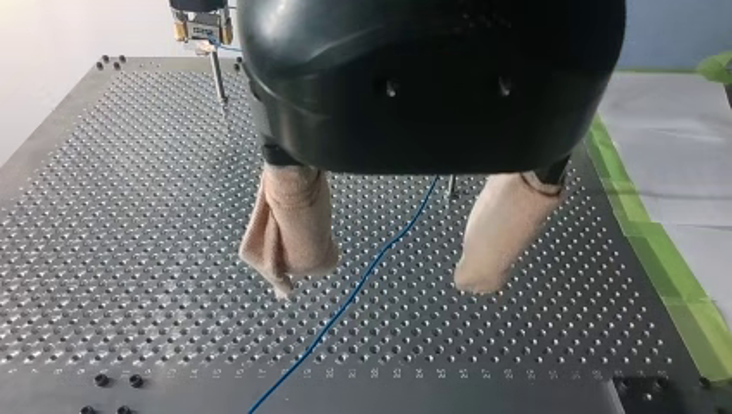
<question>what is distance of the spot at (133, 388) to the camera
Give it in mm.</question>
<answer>It's 453 millimeters away.</answer>
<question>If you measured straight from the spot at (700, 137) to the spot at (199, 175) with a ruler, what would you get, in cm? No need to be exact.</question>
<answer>73 centimeters</answer>
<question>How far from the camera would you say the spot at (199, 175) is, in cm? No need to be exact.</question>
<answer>69 centimeters, roughly.</answer>
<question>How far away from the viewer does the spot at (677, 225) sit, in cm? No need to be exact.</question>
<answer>Maybe 63 centimeters.</answer>
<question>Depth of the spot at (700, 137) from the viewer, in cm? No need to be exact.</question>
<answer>About 80 centimeters from the camera.</answer>
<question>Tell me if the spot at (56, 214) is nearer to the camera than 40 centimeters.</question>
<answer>No.</answer>
